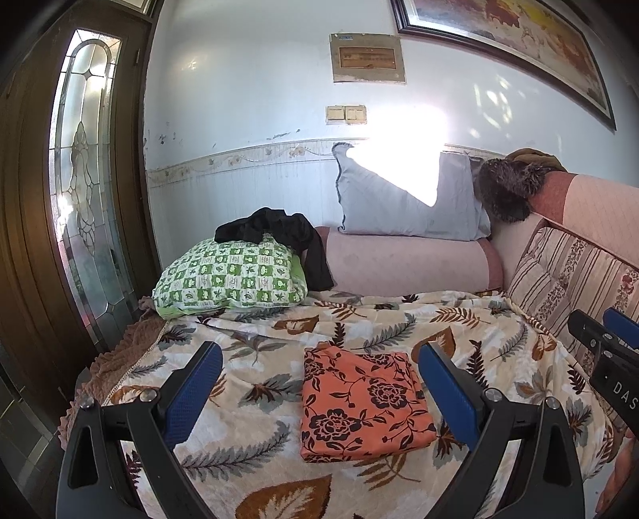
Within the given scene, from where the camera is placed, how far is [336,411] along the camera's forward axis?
0.38 meters

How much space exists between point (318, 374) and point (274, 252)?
45.7cm

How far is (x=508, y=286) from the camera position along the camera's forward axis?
766mm

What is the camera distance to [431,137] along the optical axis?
0.88 meters

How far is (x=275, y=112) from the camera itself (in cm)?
91.9

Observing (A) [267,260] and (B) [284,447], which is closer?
(B) [284,447]

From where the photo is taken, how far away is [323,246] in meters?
0.89

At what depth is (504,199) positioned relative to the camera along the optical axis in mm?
801

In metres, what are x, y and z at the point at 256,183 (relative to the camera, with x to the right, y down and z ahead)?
(-0.286, -0.423, 1.052)

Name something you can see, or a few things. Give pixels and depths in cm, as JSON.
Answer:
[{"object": "leaf-print blanket", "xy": [248, 343], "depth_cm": 63.5}, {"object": "grey pillow", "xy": [399, 200], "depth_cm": 87.8}, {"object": "orange floral garment", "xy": [366, 403], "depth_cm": 39.1}, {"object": "green checked pillow", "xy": [228, 280], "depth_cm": 70.5}, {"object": "pink bolster", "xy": [407, 264], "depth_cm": 82.2}, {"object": "black garment", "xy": [280, 236], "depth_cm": 86.1}]

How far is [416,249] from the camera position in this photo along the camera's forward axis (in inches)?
33.20

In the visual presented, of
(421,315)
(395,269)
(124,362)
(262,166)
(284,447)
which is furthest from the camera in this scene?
(262,166)

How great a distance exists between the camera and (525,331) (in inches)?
22.32

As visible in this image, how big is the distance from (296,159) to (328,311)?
2.214 feet

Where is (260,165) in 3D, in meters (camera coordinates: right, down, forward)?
(-0.263, -0.500, 1.018)

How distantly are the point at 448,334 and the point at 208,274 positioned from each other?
0.74 m

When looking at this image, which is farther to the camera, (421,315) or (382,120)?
(382,120)

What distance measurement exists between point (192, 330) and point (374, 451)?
615 mm
